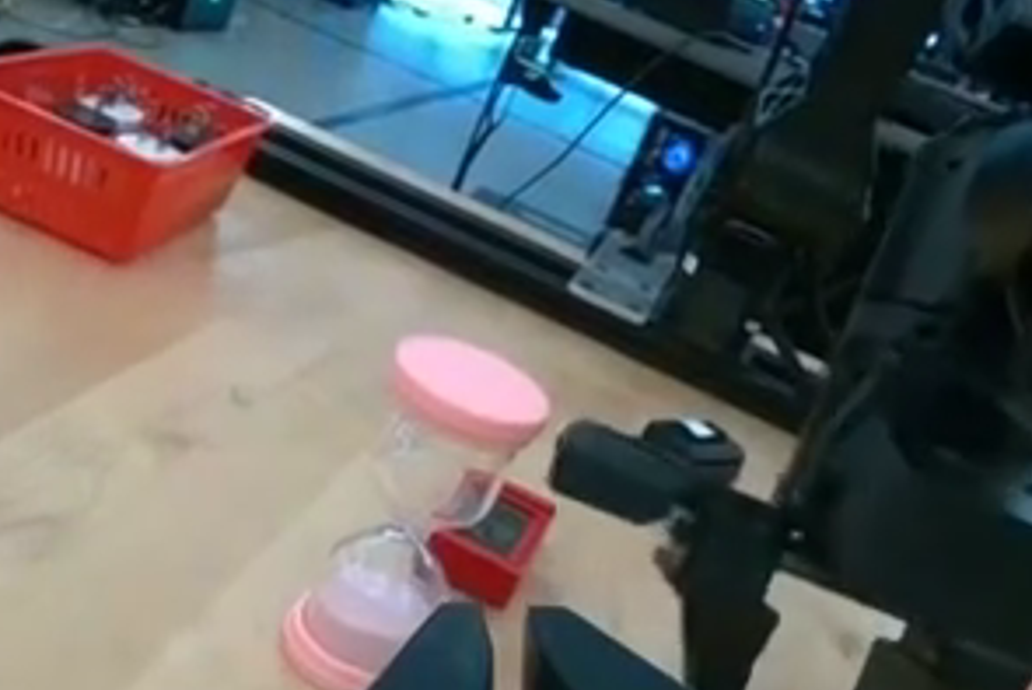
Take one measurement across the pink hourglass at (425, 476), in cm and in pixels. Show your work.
True size ~ 10.5 cm
Opposite edges: (322, 683), (488, 351)
Size in pixels = sqrt((488 - 322)**2 + (683 - 351)**2) = 371 px
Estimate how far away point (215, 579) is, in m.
0.352
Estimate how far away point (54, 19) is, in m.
4.344
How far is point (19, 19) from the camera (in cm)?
416.9
